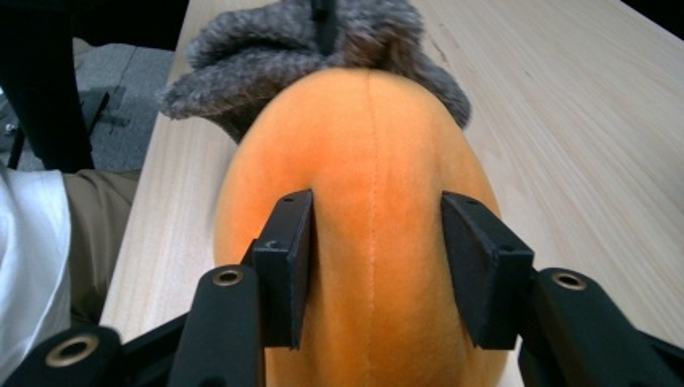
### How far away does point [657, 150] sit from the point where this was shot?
29.2 cm

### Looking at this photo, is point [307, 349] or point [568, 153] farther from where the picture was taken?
Point [568, 153]

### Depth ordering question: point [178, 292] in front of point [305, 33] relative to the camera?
No

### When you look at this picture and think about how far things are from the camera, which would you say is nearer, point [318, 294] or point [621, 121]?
Point [318, 294]

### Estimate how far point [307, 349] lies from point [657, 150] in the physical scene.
35.0 cm

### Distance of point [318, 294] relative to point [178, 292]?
12.7 cm

